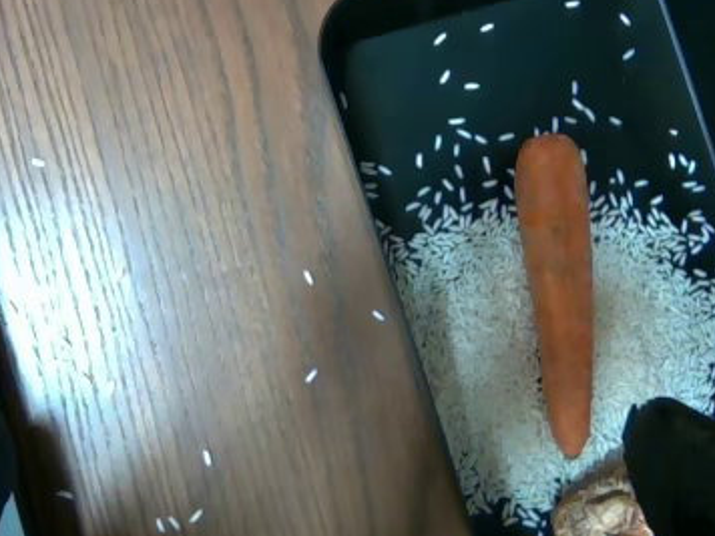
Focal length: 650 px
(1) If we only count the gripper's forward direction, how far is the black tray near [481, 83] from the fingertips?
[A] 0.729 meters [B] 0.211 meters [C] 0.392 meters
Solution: [B]
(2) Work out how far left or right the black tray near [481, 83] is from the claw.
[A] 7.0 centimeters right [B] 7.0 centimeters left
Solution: [A]
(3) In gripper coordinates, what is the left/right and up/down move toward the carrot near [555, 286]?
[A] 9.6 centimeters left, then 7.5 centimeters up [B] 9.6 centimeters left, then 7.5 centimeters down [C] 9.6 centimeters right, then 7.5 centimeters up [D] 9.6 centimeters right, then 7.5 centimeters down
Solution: [D]
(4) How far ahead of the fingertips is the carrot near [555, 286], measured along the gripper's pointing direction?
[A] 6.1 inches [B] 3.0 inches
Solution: [A]
